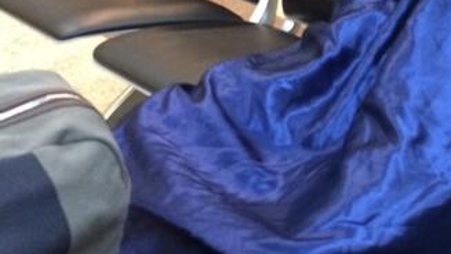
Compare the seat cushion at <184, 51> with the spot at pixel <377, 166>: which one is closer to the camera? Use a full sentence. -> Depth-wise, of the seat cushion at <184, 51> and the spot at pixel <377, 166>, the nearer is the spot at pixel <377, 166>.
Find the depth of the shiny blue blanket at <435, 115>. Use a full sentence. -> The distance between the lens and the shiny blue blanket at <435, 115> is 1.78 meters.
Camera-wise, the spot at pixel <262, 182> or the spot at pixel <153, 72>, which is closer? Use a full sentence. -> From the camera's viewpoint, the closer of the spot at pixel <262, 182> and the spot at pixel <153, 72> is the spot at pixel <262, 182>.
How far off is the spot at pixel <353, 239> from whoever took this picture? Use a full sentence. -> The spot at pixel <353, 239> sits 1.65 meters from the camera.
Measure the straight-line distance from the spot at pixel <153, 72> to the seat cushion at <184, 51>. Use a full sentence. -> From the spot at pixel <153, 72> to the seat cushion at <184, 51> it is 0.08 meters.
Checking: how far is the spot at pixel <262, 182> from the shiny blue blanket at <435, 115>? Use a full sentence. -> The distance separating the spot at pixel <262, 182> and the shiny blue blanket at <435, 115> is roughly 0.24 meters.
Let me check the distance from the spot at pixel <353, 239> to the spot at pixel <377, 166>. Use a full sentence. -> In the real scene, the spot at pixel <353, 239> and the spot at pixel <377, 166> are separated by 0.12 meters, point to point.
